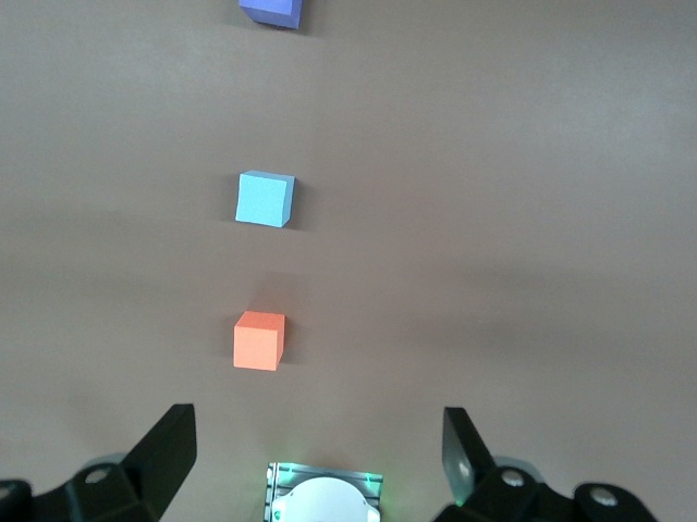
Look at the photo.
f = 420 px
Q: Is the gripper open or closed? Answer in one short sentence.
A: The gripper is open.
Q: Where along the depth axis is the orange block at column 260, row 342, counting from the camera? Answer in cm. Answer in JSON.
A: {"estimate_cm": 58.3}
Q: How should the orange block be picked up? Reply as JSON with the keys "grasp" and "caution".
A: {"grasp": "Line the fingers up with two opposite flat sides of the block and close them evenly.", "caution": "Keep the fingers from scraping the surface underneath."}
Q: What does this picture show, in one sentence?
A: Three coloured blocks, one orange, one light blue and one violet-blue, sit in a rough line on a plain grey-brown surface, with black gripper fingers and a white rounded part at the bottom edge.
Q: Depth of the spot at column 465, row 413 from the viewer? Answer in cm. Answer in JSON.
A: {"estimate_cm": 14.0}
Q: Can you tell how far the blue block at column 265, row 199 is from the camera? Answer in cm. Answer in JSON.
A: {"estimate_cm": 52.3}
